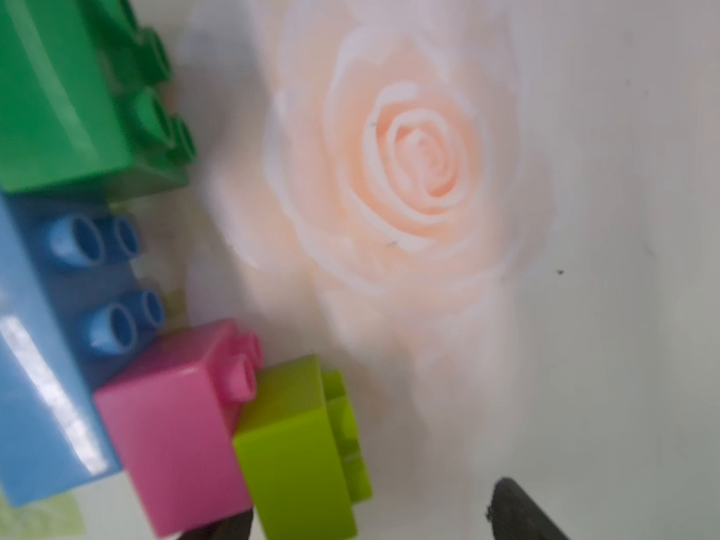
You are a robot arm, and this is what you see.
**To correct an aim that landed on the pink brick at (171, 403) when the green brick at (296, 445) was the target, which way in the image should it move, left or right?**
Right.

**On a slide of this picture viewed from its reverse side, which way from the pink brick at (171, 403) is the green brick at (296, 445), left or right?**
Left.

